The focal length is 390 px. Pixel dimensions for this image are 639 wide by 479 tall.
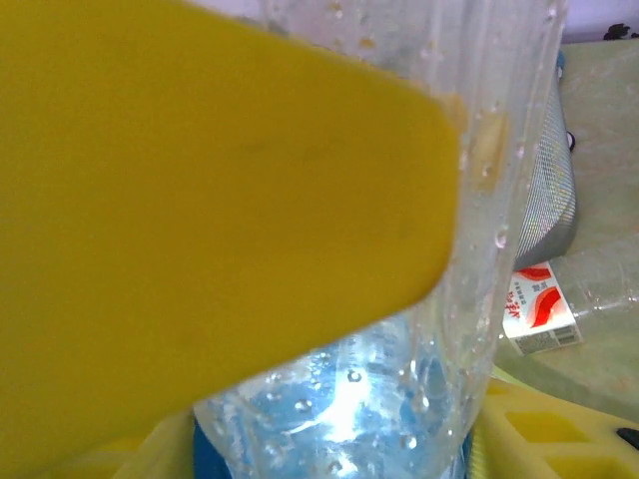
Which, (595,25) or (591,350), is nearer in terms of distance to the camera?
(591,350)

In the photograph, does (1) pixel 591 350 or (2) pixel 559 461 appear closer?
(2) pixel 559 461

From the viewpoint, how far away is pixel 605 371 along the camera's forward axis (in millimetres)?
299

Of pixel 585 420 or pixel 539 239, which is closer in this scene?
pixel 585 420

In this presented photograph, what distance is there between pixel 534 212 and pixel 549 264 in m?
0.044

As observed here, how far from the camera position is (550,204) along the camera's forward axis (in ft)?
1.021

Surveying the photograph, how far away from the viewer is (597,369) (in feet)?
0.993

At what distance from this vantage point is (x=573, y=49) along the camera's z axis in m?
0.519

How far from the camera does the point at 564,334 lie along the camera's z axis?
0.987ft

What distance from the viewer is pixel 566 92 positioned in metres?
0.482

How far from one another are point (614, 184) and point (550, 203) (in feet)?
0.417

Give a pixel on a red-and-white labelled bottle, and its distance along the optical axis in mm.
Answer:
(539, 309), 295 mm

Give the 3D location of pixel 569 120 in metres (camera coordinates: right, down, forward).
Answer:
(0.293, -0.142, 0.456)

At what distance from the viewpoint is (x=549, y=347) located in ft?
1.042

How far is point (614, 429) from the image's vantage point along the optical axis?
0.205ft

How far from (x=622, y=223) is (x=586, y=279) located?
0.109 meters

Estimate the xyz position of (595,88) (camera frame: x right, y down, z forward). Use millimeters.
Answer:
(327, -182, 460)
